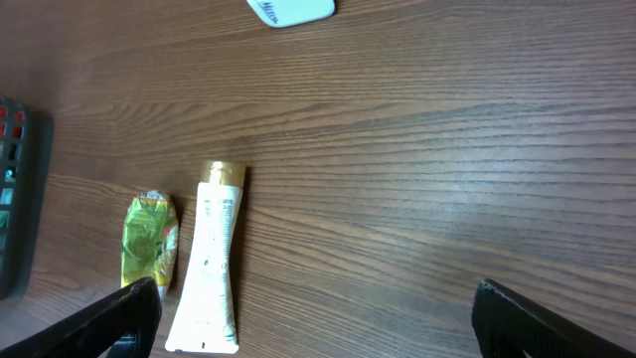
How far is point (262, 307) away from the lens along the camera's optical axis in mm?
350

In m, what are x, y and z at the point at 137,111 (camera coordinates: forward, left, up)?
(0.476, 0.264, 0.098)

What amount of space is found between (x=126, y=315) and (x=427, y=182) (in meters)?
0.259

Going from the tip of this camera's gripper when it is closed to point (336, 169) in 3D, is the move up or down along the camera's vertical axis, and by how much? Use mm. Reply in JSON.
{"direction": "up", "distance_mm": 43}

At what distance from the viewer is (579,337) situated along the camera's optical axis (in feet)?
0.200

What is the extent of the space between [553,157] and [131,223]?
417 millimetres

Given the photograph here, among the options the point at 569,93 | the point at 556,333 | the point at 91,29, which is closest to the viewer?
the point at 556,333

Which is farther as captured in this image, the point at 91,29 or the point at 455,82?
the point at 91,29

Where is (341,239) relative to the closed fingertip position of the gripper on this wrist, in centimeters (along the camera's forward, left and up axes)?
(22.5, -2.6, -2.6)

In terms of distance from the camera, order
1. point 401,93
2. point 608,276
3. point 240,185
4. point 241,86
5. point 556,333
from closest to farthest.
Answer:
point 556,333, point 608,276, point 401,93, point 240,185, point 241,86

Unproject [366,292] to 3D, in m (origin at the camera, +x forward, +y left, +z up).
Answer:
(0.303, -0.048, -0.109)

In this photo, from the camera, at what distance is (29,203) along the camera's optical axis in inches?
21.63

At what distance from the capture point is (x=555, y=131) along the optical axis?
0.252 metres

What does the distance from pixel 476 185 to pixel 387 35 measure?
6.67 inches

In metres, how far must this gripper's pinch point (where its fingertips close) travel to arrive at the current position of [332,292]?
0.237

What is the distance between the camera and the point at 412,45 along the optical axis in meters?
0.308

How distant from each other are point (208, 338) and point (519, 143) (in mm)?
355

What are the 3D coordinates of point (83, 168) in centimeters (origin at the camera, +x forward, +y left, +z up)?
(52.1, 37.7, 1.5)

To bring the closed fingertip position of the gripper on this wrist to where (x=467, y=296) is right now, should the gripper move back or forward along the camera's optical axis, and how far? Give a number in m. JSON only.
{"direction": "forward", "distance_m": 0.172}

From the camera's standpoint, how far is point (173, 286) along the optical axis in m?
0.410

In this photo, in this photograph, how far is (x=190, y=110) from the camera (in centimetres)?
42.9

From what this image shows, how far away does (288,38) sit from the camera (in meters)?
0.372

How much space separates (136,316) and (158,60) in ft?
1.558

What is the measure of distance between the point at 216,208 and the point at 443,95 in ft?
0.819

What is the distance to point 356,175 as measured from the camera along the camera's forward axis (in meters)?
0.319

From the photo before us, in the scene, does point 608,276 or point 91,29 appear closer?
point 608,276

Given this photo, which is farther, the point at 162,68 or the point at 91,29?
the point at 91,29
